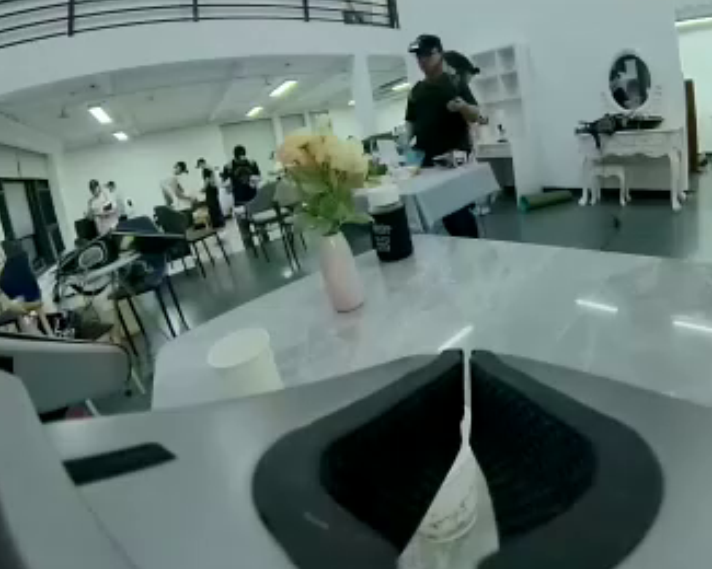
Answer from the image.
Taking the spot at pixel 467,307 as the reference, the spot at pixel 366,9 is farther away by 13 feet.
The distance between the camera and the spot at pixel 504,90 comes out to 10 feet.
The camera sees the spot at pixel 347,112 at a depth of 23 feet.
